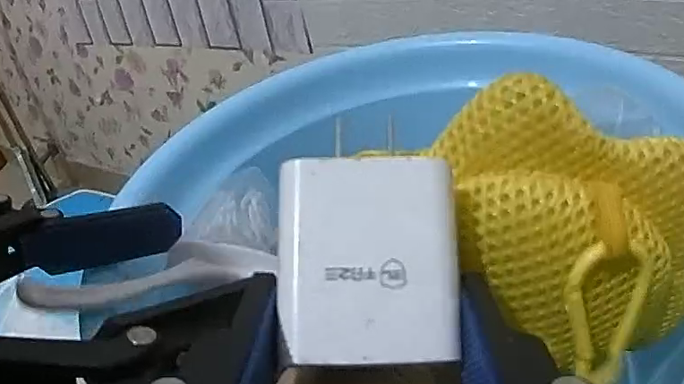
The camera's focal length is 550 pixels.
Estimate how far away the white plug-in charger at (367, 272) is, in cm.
11.5
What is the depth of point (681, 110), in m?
0.202
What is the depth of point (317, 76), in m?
0.290
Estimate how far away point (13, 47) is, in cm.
128.8
